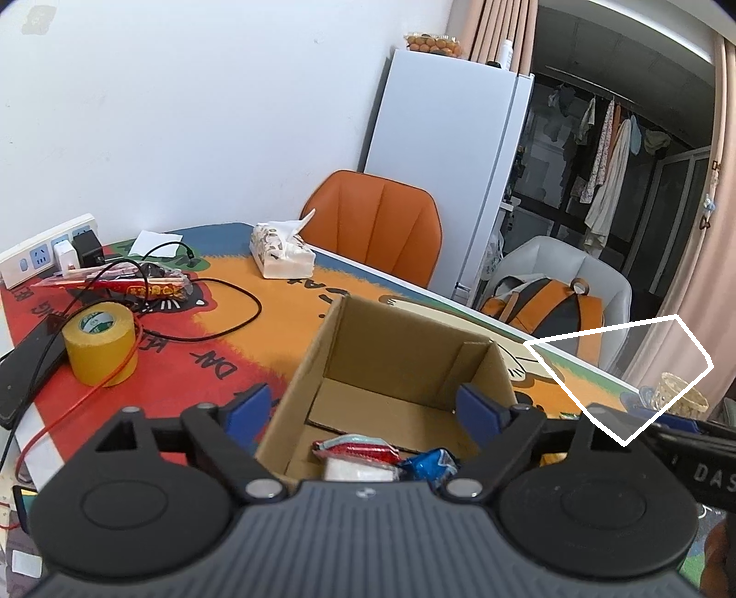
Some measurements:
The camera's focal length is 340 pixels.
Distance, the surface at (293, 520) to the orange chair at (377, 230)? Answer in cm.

roughly 117.3 centimetres

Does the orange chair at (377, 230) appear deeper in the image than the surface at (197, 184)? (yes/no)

yes

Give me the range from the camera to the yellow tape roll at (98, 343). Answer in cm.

roughly 23.7 centimetres

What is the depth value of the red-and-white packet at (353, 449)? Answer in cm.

roughly 25.6 centimetres

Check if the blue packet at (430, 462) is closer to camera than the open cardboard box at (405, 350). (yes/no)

yes

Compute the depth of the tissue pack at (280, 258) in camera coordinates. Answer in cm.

roughly 54.3 centimetres

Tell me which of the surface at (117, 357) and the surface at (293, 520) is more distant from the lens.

the surface at (117, 357)

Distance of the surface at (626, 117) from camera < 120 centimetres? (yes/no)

no

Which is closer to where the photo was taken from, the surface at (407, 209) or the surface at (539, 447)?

the surface at (539, 447)

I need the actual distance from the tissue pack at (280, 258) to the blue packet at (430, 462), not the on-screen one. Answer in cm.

roughly 40.6 centimetres

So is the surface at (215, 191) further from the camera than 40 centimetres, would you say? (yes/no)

yes

